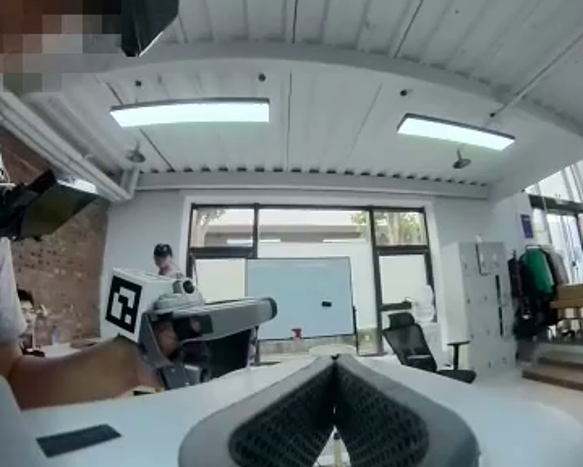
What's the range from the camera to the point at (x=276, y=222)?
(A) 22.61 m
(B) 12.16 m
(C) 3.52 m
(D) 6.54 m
(C)

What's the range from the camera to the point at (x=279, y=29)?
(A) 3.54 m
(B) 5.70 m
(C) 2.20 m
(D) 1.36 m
(D)

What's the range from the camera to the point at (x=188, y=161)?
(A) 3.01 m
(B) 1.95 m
(A)

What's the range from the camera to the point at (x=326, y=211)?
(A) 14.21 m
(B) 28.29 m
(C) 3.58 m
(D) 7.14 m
(C)

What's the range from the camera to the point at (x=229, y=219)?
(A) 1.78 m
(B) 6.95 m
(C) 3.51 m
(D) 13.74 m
(C)

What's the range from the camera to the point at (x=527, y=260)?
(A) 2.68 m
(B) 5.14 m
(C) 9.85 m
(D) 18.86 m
(A)

